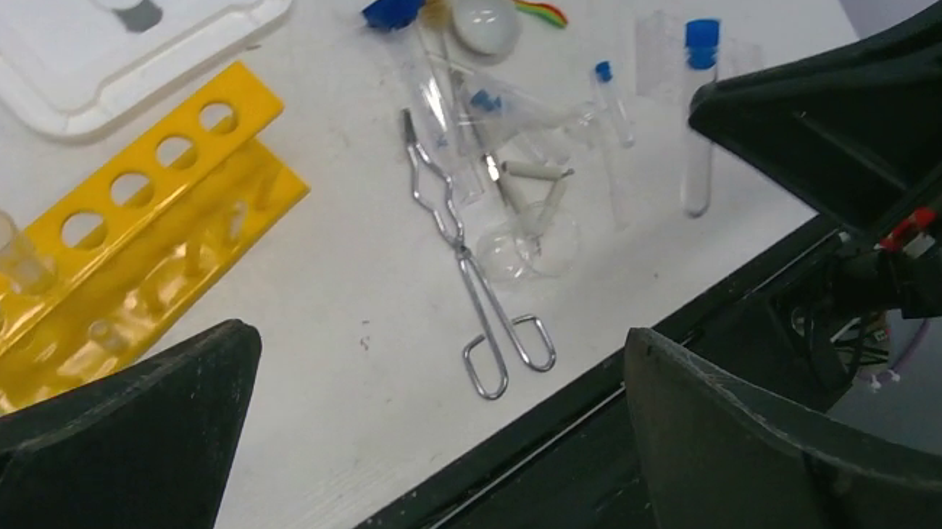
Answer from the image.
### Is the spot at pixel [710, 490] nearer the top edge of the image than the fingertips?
No

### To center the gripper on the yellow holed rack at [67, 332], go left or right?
Left

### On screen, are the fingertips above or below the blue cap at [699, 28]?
Below

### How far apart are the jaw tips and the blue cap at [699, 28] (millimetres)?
162 millimetres

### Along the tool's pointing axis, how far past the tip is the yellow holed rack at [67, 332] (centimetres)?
12.3 centimetres

